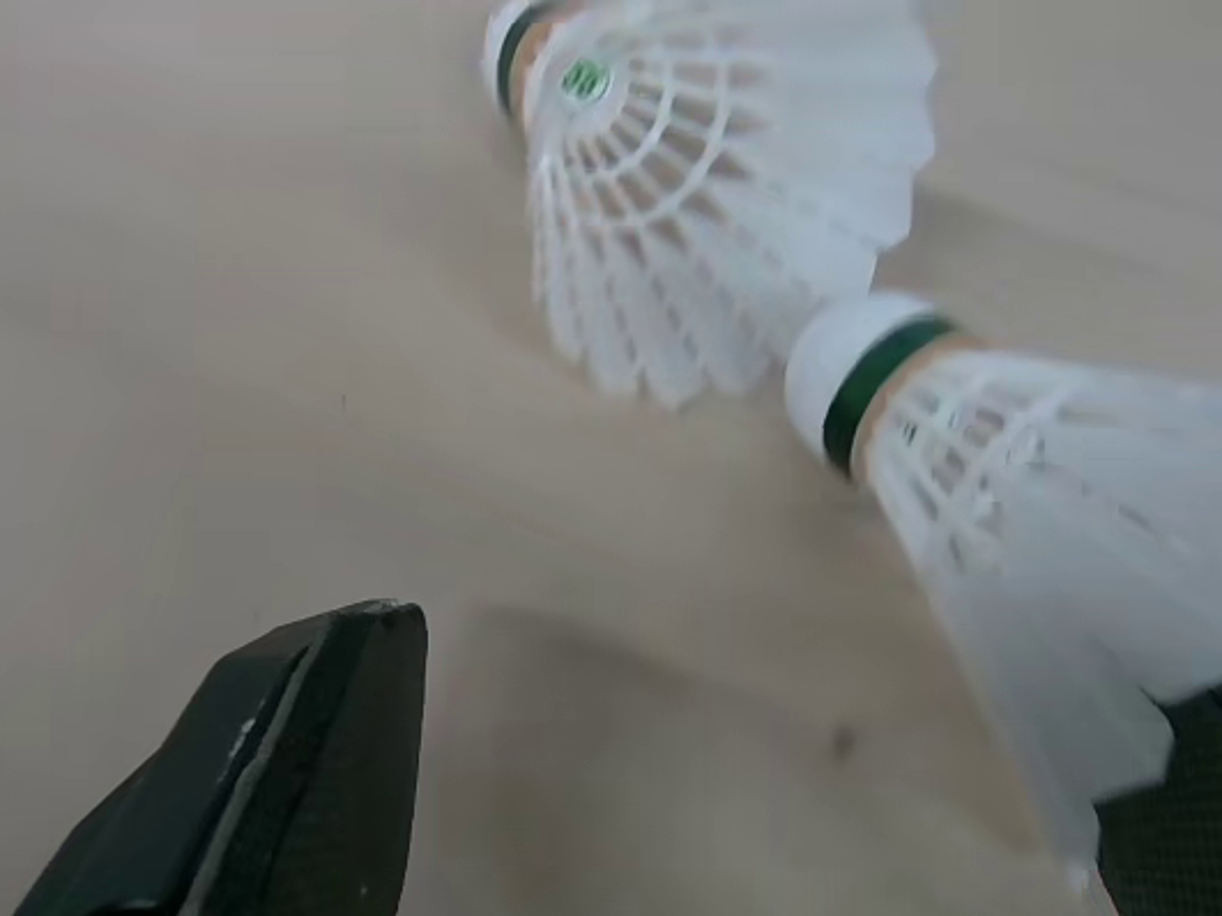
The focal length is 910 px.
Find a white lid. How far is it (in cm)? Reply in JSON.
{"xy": [848, 330], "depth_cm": 11.3}
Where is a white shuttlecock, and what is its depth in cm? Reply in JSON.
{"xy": [728, 136], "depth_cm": 13.7}
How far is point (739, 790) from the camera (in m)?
0.101
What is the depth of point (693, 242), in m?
0.136
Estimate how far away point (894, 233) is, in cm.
13.8
